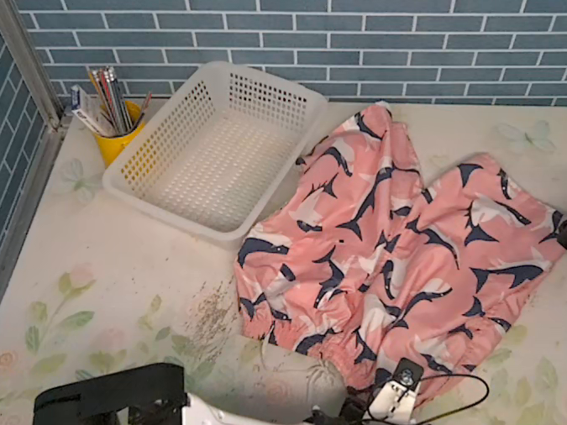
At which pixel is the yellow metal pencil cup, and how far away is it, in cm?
(109, 146), 106.4 cm
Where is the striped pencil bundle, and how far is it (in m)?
(119, 117), 1.069 m
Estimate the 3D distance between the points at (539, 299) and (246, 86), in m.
0.633
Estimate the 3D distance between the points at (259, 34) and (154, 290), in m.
0.489
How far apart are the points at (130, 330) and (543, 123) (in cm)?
85.3
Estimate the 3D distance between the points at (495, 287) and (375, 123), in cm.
35.1
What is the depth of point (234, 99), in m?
1.189
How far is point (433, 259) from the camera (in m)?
0.970
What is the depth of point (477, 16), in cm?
109.3
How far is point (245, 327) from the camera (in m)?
0.925
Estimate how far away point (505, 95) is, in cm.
124.2
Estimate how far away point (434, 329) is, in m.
0.882
